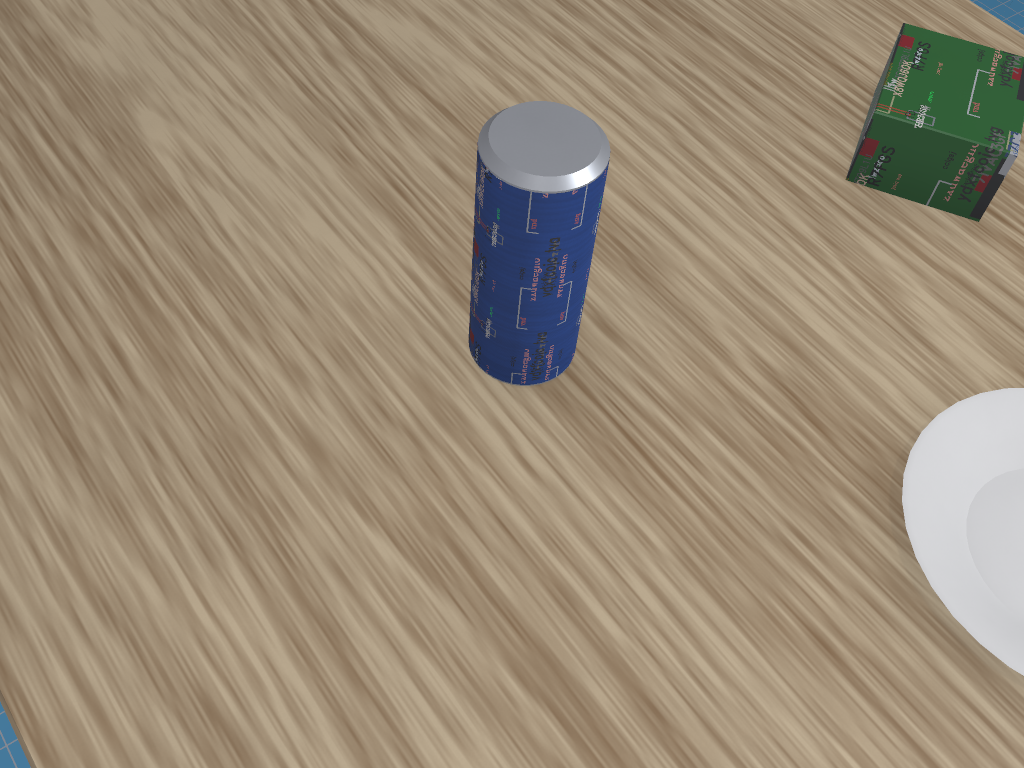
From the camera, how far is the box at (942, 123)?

56.8 cm

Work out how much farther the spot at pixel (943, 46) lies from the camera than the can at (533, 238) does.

18.8 cm

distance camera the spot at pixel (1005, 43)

70.3 cm

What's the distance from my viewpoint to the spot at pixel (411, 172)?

59.2 cm

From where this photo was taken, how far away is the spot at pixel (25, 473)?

46.2 cm

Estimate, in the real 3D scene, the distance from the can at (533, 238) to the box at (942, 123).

28.1 cm

